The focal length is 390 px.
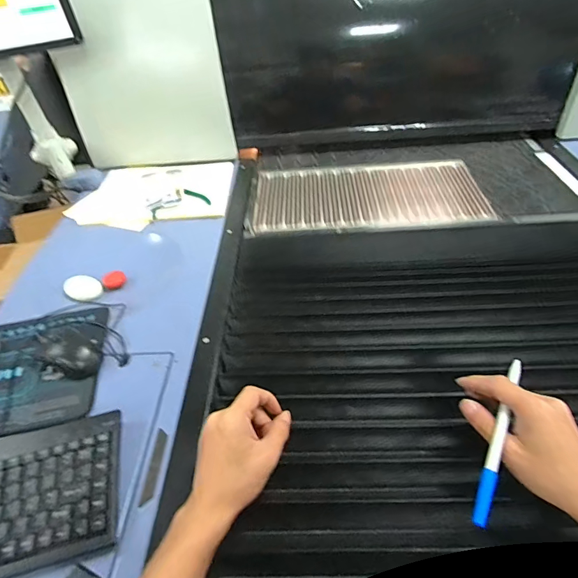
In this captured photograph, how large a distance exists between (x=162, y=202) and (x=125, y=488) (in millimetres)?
593

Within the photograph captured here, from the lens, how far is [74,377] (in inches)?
21.58

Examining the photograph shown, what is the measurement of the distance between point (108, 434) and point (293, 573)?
0.253 meters

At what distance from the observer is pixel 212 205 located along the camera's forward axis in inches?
33.43

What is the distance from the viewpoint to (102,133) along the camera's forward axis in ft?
3.229

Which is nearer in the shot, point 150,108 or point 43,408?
point 43,408

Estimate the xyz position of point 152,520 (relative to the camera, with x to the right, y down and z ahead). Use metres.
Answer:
(-0.145, 0.245, 0.414)

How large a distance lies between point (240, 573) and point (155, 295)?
0.444 meters

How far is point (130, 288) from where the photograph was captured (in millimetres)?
726

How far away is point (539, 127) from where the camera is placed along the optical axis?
39.58 inches

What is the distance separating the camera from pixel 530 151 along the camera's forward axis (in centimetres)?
95.3

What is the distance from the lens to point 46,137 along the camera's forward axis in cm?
91.3

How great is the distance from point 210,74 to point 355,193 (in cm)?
44.4

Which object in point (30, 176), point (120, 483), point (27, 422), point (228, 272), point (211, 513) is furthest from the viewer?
point (30, 176)

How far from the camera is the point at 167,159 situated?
1.024 metres

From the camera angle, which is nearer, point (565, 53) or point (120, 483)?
point (120, 483)

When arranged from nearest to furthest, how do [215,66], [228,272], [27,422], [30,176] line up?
1. [27,422]
2. [228,272]
3. [215,66]
4. [30,176]

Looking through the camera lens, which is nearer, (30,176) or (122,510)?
(122,510)

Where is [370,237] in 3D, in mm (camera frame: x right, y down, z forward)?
(154, -99, 740)

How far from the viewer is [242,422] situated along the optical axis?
1.252 feet

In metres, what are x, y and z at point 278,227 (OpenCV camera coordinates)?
(-0.021, -0.125, 0.789)

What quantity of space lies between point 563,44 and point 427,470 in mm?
1043

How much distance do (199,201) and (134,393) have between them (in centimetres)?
47.2
